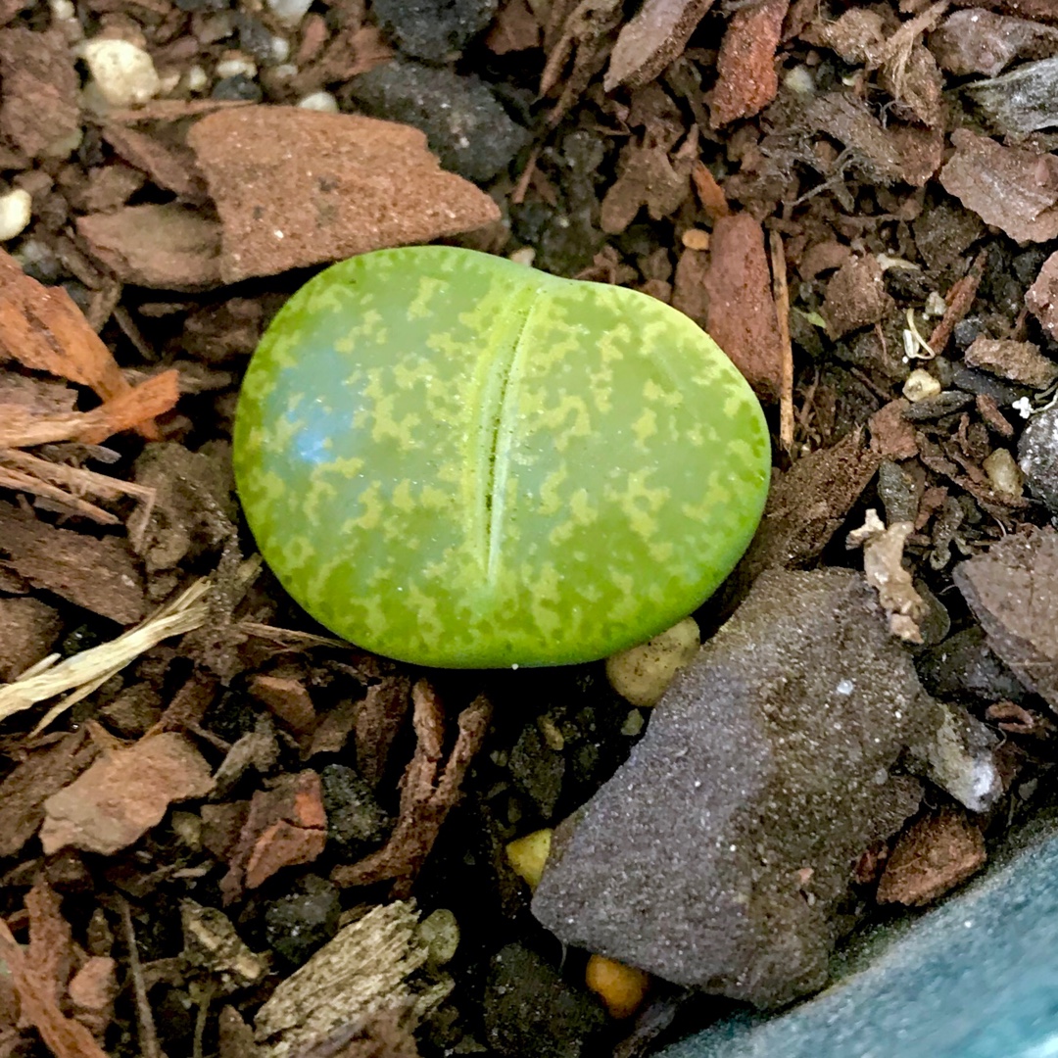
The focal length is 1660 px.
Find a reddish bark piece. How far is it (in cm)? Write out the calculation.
Location: (325, 188)
Endpoints: (207, 177), (494, 203)
Size in pixels = √((494 − 207)² + (203 − 177)²) = 288 px
Physical size ≈ 1.6 cm
Distance = focal length × physical size ÷ size in pixels = 1660 × 1.6 ÷ 288 = 9.2 cm
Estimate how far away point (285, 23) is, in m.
0.094
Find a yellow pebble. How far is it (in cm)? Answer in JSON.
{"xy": [530, 855], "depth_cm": 8.6}
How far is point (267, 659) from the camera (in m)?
0.088
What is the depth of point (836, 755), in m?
0.079
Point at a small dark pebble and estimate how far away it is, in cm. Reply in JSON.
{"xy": [444, 115], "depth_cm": 9.4}
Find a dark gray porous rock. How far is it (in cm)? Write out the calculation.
Location: (751, 796)
Endpoints: (634, 965), (878, 609)
Size in pixels = √((878 − 634)² + (965 − 609)²) = 432 px
Physical size ≈ 2.0 cm
Distance = focal length × physical size ÷ size in pixels = 1660 × 2.0 ÷ 432 = 7.7 cm
